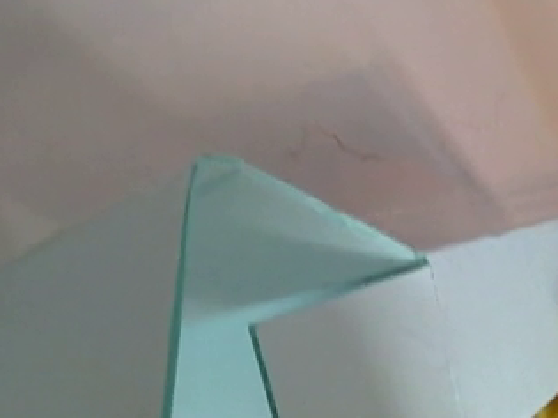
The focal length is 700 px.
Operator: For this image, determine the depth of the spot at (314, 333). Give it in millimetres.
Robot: 93 millimetres
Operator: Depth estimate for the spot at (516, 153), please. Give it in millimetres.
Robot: 551 millimetres
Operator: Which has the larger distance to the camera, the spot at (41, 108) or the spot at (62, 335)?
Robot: the spot at (41, 108)
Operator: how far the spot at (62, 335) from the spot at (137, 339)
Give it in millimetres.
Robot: 14 millimetres
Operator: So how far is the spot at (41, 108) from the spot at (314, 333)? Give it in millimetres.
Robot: 121 millimetres
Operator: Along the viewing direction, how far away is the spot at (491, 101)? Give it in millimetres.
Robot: 518 millimetres
